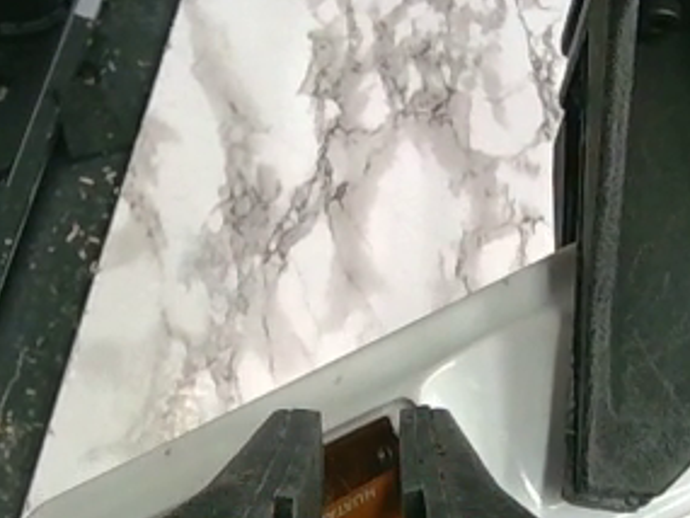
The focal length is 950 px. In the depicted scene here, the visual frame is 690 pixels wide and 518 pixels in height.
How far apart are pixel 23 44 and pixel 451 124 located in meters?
0.228

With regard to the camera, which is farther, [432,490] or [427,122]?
[427,122]

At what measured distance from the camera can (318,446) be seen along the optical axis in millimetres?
134

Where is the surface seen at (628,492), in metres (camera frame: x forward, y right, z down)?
(0.135, 0.041, 0.034)

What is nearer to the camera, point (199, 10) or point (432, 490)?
point (432, 490)

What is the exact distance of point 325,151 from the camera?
0.492 meters

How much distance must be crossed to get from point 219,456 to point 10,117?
0.308m

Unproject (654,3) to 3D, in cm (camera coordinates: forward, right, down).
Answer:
(14.3, 4.7, -3.9)

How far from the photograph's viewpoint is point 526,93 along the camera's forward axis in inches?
22.92

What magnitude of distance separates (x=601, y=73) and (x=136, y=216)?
31.2cm

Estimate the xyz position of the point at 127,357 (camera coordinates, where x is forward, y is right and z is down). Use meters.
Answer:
(0.390, -0.088, 0.040)

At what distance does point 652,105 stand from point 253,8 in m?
0.407

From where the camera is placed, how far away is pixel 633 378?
0.451 feet

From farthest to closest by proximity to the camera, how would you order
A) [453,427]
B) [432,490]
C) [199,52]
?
[199,52] → [453,427] → [432,490]

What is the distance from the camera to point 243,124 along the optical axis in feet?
1.572

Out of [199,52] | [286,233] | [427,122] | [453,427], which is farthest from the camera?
[427,122]

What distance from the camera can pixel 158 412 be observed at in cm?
38.3

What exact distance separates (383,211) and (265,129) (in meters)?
0.072

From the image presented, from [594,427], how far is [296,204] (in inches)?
13.35

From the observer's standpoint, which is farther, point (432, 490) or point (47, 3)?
point (47, 3)

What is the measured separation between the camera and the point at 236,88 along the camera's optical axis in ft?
1.606

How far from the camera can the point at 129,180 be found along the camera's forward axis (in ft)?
1.429

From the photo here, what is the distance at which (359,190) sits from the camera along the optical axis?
48.8 centimetres
